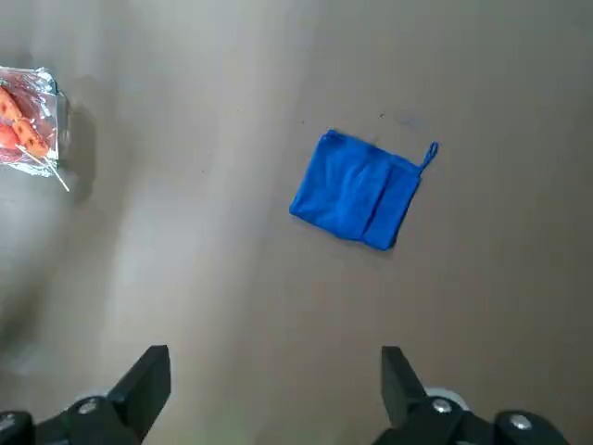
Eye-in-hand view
<question>What distance separates point x=338, y=142 from the camera?</question>
<answer>55.4 cm.</answer>
<question>From the camera, how far is point x=463, y=245?</question>
<answer>58.1 cm.</answer>
<question>Depth of point x=109, y=59 from the viewer?</question>
<answer>55.4 cm.</answer>
<question>How much is the distance from point x=370, y=170 to point x=562, y=184?</question>
<answer>30.7 cm.</answer>
<question>What is the direct line distance between point x=401, y=31 and point x=109, y=59?</question>
<answer>45.0 cm.</answer>
